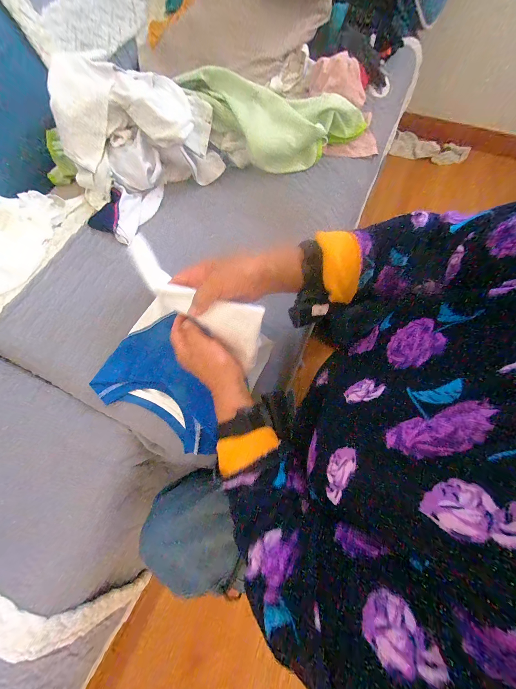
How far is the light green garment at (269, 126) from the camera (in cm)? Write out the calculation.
Edge pixels: (174, 79), (366, 123)
Physical size ≈ 40.1 cm
Apparent size = sqrt((366 - 174)^2 + (123 - 79)^2) = 197 px
Focal length ≈ 240 px
Distance from the camera = focal length * physical size / apparent size = 240 * 40.1 / 197 = 48.9 cm
